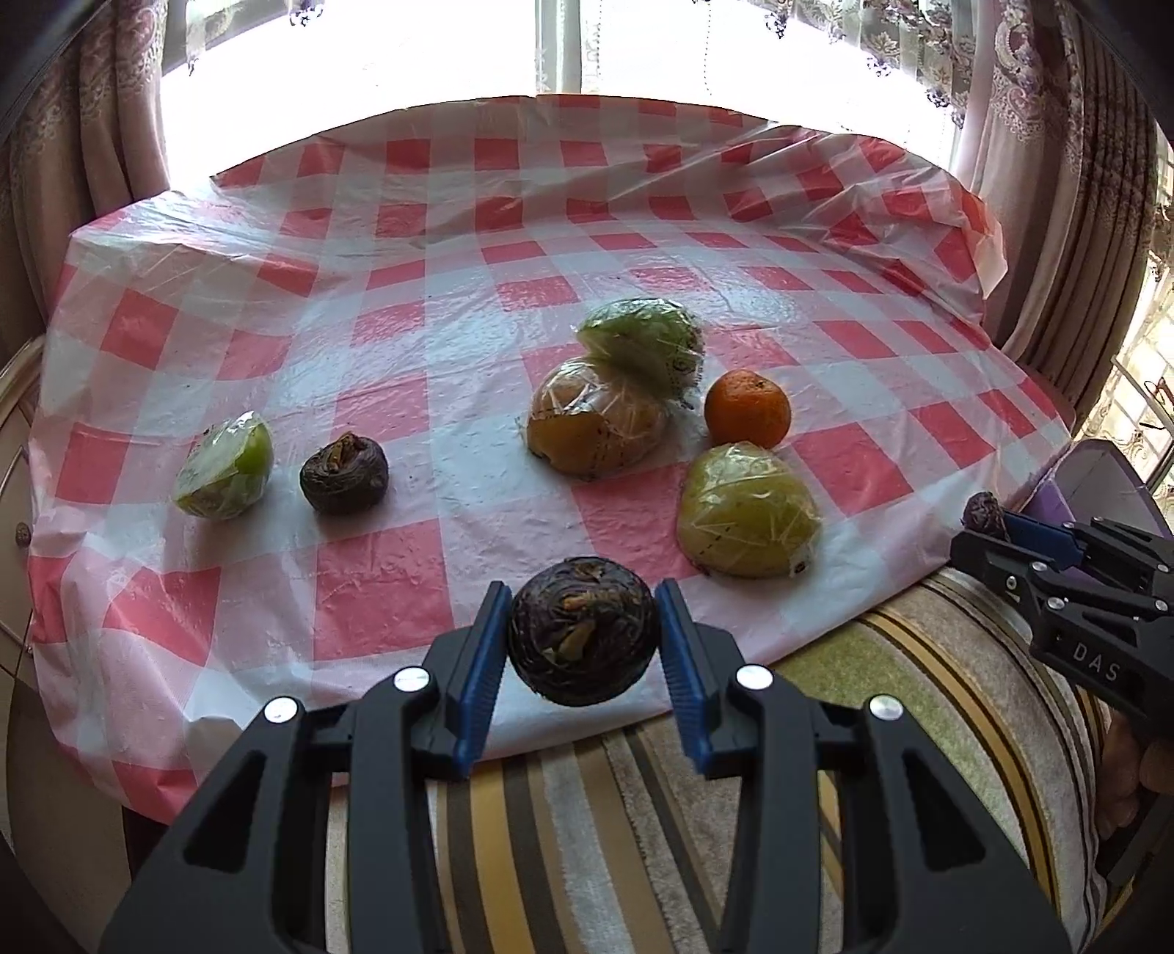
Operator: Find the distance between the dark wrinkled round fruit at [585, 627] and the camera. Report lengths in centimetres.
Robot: Approximately 10.1 cm
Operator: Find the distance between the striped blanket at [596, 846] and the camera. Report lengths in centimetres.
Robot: Approximately 9.6 cm
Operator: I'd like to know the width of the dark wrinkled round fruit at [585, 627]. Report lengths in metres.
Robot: Approximately 0.038 m
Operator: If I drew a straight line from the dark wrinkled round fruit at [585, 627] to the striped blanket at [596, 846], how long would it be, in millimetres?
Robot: Approximately 68 mm
